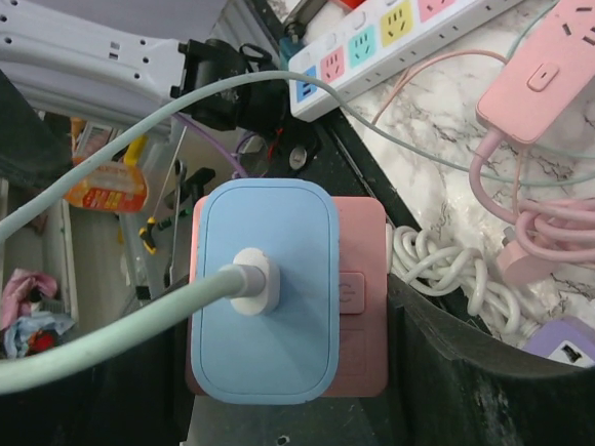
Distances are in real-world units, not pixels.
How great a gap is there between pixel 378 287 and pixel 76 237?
286.6 centimetres

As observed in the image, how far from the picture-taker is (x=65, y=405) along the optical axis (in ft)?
0.203

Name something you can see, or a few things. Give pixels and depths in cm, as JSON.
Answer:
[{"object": "pink socket block", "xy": [360, 295], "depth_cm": 11.4}, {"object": "blue plug", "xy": [264, 285], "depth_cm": 8.7}]

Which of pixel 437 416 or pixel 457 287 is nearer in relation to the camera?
pixel 437 416

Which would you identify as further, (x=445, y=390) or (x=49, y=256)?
(x=49, y=256)

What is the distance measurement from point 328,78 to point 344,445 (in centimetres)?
38.2

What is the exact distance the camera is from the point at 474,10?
0.320 metres

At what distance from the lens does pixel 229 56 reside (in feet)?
1.448

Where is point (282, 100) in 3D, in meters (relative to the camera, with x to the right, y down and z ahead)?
(-0.018, -0.154, 0.511)

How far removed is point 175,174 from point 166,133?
0.488 ft

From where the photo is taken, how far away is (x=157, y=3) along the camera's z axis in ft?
2.154

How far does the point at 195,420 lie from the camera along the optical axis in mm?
622

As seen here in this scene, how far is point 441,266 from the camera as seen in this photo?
311 mm

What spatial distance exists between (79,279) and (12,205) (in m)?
0.564

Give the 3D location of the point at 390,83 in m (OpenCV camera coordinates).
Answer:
(0.095, -0.143, 0.410)

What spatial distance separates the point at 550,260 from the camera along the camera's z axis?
0.247 meters

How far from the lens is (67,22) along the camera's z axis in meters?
0.384

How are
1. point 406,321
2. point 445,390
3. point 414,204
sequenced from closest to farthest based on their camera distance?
point 445,390 → point 406,321 → point 414,204
